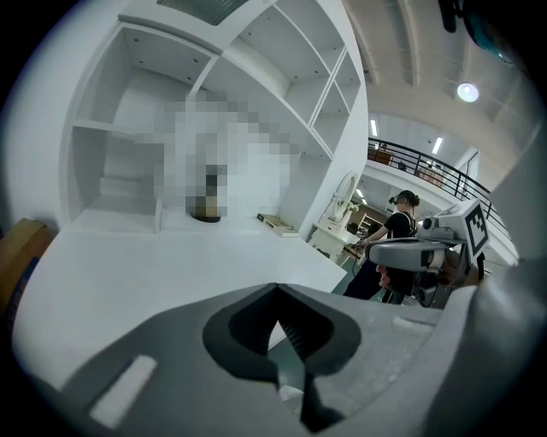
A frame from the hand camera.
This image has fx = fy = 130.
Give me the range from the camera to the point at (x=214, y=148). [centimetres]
38.0 centimetres
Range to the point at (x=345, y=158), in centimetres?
127.4 centimetres
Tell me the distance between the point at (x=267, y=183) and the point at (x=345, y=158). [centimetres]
109.6 centimetres
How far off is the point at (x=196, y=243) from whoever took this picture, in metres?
0.340 metres
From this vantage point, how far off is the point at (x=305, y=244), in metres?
0.723 metres
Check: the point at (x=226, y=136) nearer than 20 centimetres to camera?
no
